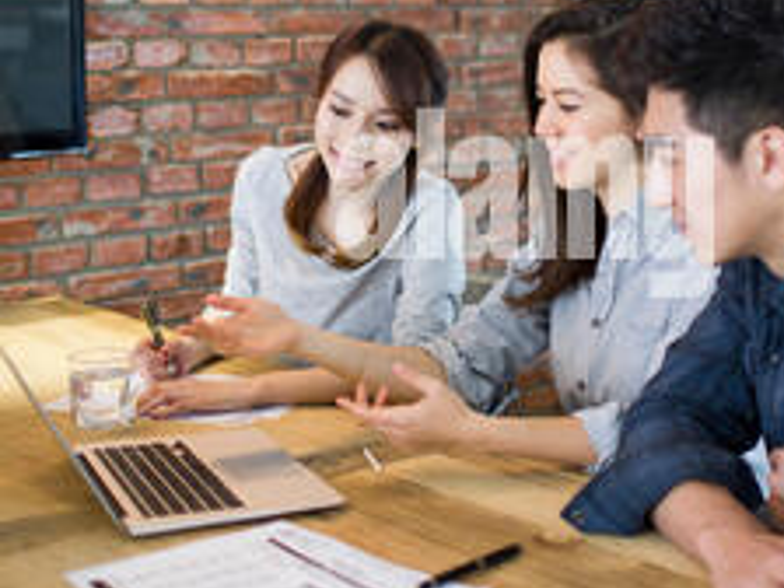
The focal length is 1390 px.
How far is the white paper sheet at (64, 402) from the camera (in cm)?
212.5
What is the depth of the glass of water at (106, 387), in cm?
205.1
